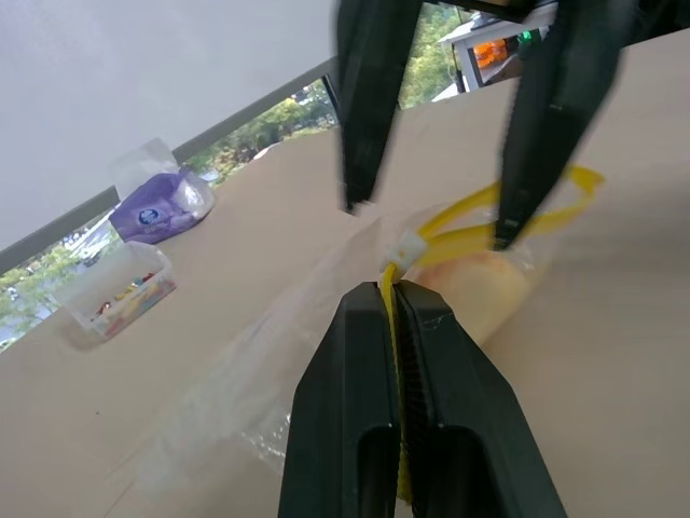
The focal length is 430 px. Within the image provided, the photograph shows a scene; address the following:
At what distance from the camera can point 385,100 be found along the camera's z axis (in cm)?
9.2

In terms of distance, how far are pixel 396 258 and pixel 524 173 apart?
0.03 meters

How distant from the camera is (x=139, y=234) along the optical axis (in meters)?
0.51

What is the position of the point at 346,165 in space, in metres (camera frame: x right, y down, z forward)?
(0.000, -0.022, 0.097)

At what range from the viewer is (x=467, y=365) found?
0.07 metres

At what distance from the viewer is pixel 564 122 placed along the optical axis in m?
0.08

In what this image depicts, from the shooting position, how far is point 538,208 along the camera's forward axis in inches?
3.55

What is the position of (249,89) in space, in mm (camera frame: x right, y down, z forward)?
(-208, -370, 918)

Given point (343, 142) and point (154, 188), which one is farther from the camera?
point (154, 188)

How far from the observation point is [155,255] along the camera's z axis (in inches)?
16.11

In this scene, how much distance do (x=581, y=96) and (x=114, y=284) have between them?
1.431 ft

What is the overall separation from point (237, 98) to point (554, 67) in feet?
3.00

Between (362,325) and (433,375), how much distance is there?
16 mm

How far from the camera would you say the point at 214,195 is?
1.856ft

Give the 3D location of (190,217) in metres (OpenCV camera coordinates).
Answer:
(-0.191, -0.053, 0.524)

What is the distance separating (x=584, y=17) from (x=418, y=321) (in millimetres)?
67

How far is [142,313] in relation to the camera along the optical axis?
1.260 feet

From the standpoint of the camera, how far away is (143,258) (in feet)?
1.40

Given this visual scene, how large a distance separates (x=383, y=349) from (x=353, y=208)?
4.2cm
